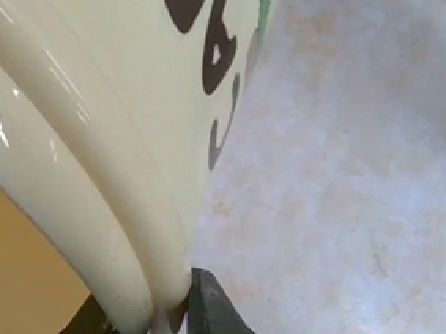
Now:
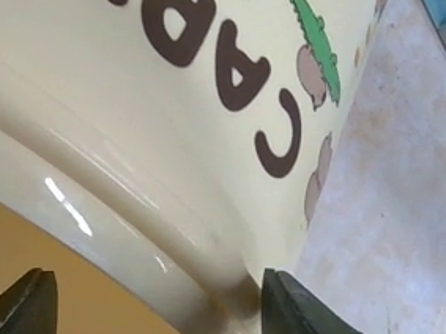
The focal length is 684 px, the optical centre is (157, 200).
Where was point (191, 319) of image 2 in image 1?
moved
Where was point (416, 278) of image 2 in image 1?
[398, 189]
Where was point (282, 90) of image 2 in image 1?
moved
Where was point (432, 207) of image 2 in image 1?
[404, 105]
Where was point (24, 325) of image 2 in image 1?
on the gripper
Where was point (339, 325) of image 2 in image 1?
on the gripper
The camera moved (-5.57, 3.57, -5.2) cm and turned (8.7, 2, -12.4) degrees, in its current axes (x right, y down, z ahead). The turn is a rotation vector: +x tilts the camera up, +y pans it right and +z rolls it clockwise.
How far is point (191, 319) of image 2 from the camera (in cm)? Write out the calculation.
Same point in image 1: it moved, so can't triangulate
Depth ≈ 13.3 cm
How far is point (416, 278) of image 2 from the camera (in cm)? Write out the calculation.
Same point in image 1: (398, 189)
Lens distortion: small
Without the rotation = (398, 189) rotated by (-8.7, -2, 12.4) degrees = (360, 342)
Disparity in y = 342 − 278 = 64 px
Pixels from centre = 342 − 200 = 142 px
Depth = (focal length × move down − pixels from centre × move ahead) / disparity = (684 × 3.57 − 142 × (-5.2)) / 64 = (2441.88 − (-738.4)) / 64 = 3180.28 / 64 = 49.7 cm
